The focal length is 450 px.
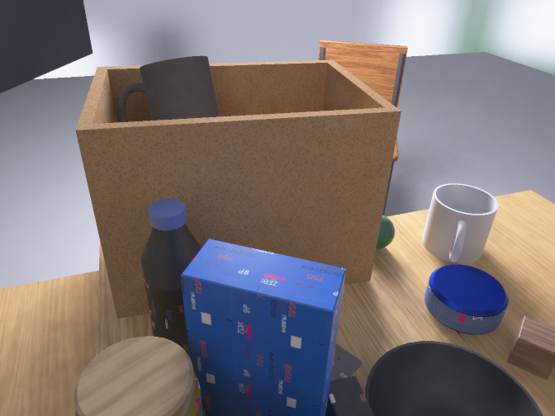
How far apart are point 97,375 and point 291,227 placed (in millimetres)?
270

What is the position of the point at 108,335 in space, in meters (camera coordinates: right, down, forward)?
(-0.178, 0.134, 0.474)

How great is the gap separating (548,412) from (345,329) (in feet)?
0.66

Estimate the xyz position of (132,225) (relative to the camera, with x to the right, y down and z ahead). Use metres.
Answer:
(-0.141, 0.017, 0.438)

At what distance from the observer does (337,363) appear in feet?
1.48

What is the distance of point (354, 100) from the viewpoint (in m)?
0.52

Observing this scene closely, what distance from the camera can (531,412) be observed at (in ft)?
1.22

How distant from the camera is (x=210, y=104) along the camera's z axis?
508 millimetres

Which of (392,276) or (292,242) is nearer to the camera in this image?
(292,242)

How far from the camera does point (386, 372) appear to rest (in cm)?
40.9

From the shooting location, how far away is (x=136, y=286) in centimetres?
47.8

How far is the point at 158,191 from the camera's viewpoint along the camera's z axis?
426 millimetres

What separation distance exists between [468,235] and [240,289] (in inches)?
16.36

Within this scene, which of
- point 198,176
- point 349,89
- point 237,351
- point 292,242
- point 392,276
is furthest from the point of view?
point 392,276

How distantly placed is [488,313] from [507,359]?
0.05m

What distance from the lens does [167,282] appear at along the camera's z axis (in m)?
0.39

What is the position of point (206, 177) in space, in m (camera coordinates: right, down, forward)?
(-0.068, -0.029, 0.430)

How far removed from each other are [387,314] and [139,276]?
0.911 feet

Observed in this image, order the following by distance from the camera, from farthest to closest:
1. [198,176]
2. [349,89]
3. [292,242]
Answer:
1. [349,89]
2. [292,242]
3. [198,176]

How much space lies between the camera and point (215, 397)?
31.5cm

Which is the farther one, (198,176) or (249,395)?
(198,176)
